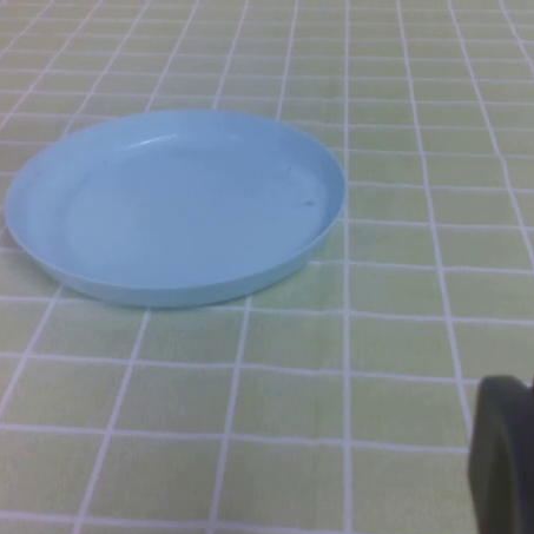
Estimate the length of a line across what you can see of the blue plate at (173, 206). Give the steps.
Physical size ~ 19.0 cm
Opposite edges: (5, 216), (344, 201)
Apparent size = sqrt((344 - 5)**2 + (216 - 201)**2) = 339 px
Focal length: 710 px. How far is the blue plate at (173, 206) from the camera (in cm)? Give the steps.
Distance = focal length * physical size / apparent size = 710 * 19.0 / 339 = 39.8 cm
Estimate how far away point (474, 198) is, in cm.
43.8
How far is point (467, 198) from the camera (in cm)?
43.8
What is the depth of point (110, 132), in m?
0.47
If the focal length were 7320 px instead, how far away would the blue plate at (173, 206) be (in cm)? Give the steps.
Distance = focal length * physical size / apparent size = 7320 * 19.0 / 339 = 410.3 cm
